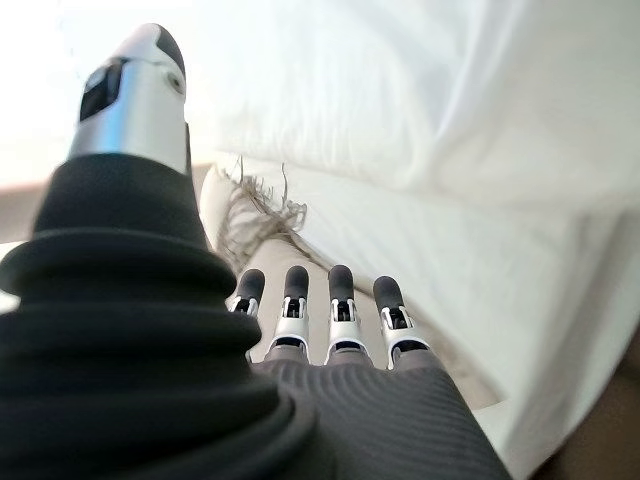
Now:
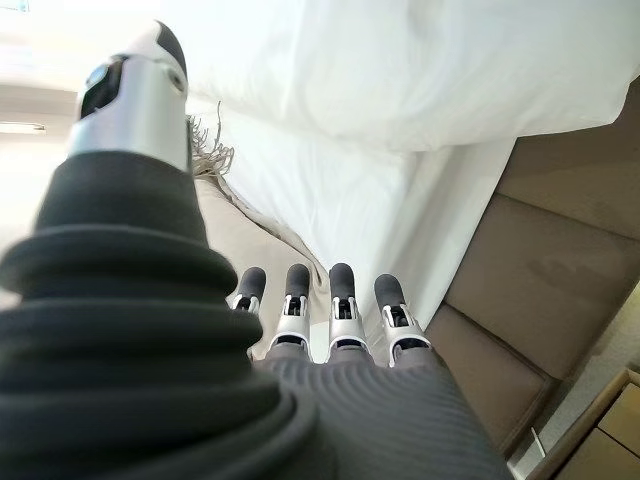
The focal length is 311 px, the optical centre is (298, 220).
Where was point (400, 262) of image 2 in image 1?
[570, 326]
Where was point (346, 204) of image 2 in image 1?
[478, 263]
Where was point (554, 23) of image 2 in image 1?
out of view
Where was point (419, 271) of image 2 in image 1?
[593, 330]
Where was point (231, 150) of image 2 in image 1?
[303, 206]
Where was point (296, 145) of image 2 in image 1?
[387, 198]
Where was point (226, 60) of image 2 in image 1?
[301, 131]
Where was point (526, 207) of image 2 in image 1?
out of view
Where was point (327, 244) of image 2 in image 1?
[456, 308]
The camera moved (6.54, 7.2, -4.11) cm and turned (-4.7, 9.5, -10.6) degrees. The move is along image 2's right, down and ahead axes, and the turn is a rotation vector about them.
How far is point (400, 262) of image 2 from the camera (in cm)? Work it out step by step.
Match in image 1: (570, 326)
Lens distortion: too large to triangulate
Depth ≈ 44.0 cm
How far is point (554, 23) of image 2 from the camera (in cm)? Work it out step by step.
Match in image 1: out of view, so can't triangulate
Depth ≈ 20.6 cm
